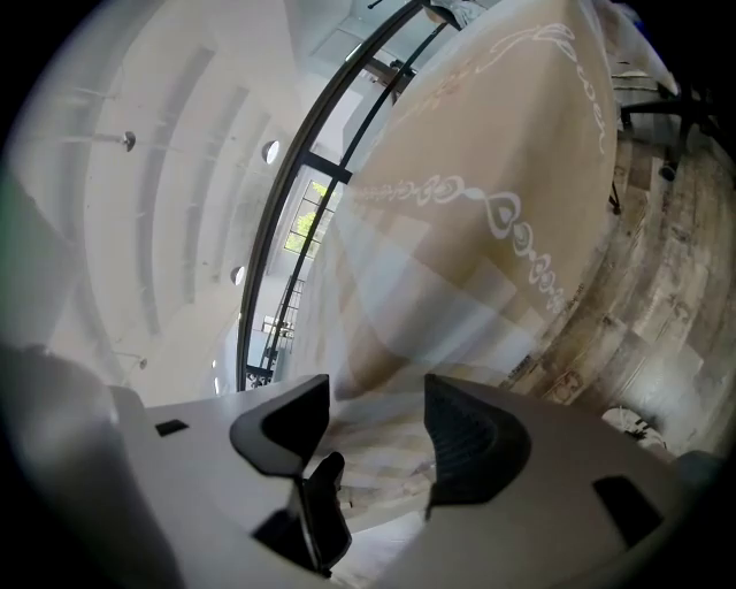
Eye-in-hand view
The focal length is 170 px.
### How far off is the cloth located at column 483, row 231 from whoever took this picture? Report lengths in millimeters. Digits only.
64

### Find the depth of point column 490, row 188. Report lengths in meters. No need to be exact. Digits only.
0.07

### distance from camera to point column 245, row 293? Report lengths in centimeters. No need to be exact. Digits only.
79

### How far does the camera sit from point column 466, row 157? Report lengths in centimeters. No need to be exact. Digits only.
8

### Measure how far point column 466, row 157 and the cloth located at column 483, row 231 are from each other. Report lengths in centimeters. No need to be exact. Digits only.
5

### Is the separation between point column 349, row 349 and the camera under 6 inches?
Yes.

